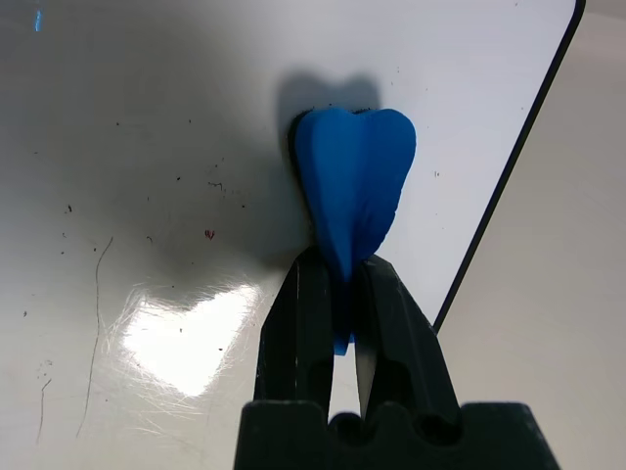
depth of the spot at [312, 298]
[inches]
3.7 inches.
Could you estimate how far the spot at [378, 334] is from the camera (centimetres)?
8.3 centimetres.
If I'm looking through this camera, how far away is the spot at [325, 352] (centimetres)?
8.0 centimetres.
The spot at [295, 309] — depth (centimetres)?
9.0 centimetres.
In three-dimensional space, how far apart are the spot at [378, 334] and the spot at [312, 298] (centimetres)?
1.9 centimetres.
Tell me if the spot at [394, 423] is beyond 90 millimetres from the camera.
No.
